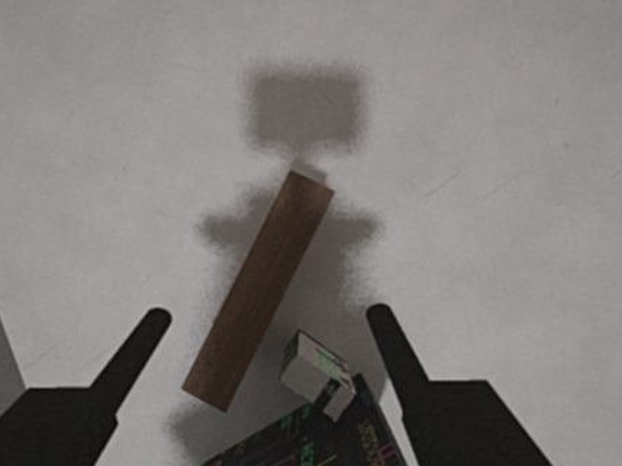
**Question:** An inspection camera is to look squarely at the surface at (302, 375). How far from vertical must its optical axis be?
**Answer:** Roughly 0 degrees.

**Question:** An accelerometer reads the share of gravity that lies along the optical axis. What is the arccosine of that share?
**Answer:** Roughly 2 degrees.

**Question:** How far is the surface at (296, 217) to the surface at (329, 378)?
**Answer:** Roughly 4.1 inches.

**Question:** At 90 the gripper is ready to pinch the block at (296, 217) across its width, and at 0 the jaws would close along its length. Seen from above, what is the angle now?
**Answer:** Roughly 62 degrees.

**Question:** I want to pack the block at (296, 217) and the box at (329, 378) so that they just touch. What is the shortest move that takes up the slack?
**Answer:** Roughly 0.8 inches.

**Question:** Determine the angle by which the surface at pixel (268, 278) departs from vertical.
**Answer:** Roughly 90 degrees.

